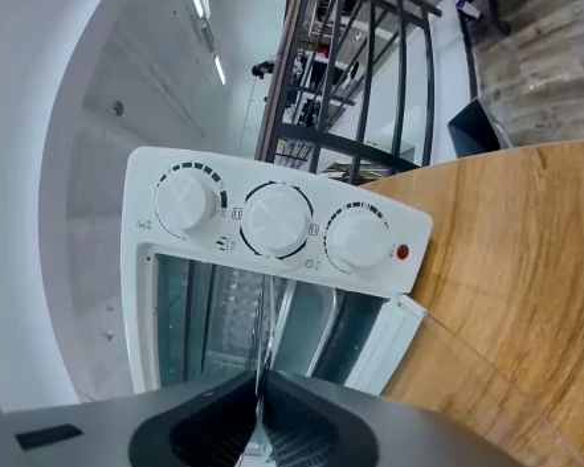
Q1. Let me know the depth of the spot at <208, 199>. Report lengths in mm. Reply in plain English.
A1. From where the picture was taken, the spot at <208, 199> is about 125 mm away.

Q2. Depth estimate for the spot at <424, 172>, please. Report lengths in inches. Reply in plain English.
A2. The spot at <424, 172> has a depth from the camera of 8.5 in.

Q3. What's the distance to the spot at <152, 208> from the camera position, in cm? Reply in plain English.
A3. The spot at <152, 208> has a depth from the camera of 12.5 cm.

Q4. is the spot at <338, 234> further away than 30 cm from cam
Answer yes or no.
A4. no

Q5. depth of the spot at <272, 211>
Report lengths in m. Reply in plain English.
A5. In camera coordinates, the spot at <272, 211> has a depth of 0.131 m.

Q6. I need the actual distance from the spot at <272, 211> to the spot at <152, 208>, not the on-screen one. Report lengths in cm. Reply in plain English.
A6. The actual distance between the spot at <272, 211> and the spot at <152, 208> is close to 8.6 cm.

